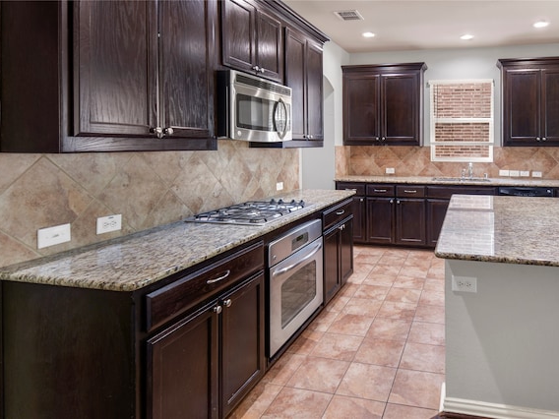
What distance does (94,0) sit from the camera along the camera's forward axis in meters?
1.99

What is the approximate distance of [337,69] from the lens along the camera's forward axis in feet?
22.6

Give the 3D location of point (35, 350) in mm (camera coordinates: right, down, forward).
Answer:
(-905, 525, 1935)

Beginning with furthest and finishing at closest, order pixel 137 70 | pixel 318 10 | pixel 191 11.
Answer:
pixel 318 10
pixel 191 11
pixel 137 70

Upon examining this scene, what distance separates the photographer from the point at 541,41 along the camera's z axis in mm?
6405

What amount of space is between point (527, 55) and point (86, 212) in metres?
6.22

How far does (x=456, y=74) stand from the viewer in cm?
695

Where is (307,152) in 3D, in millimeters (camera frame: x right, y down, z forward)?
(387, -779, 7062)

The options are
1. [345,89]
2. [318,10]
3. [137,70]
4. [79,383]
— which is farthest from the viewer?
[345,89]

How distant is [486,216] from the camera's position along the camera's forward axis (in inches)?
132

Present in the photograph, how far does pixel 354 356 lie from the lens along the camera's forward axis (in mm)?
3373

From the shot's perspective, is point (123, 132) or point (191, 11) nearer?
point (123, 132)

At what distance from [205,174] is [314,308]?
4.35 feet

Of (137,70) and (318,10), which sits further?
(318,10)

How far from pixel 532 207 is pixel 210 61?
2601 mm

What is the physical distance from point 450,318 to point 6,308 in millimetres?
1920

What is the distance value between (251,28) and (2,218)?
201 cm

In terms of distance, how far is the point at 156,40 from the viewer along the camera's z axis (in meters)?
2.38

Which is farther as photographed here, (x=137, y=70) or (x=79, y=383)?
(x=137, y=70)

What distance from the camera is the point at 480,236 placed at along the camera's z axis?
265cm

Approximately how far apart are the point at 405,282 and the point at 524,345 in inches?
112

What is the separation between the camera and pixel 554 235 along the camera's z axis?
2619 millimetres

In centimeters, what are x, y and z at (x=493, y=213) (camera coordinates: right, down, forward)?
(147, 3, 349)
